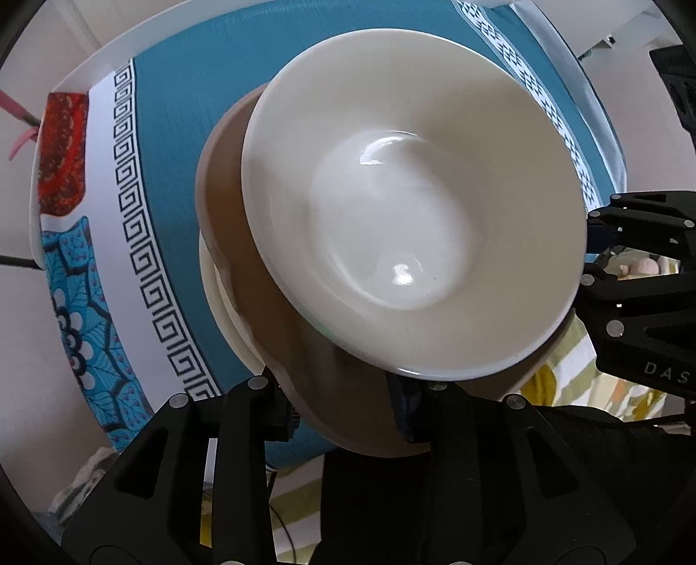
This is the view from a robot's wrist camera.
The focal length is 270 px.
Where in the image do you see the white bowl, and how far from the camera (in inches)?
<413, 217>, 5.3 in

How far from point <466, 174> is point <184, 183> (inches)? Leave out the unit.
7.6

Depth-wise, which is further back, point <286, 412> or point <140, 173>?
point <140, 173>

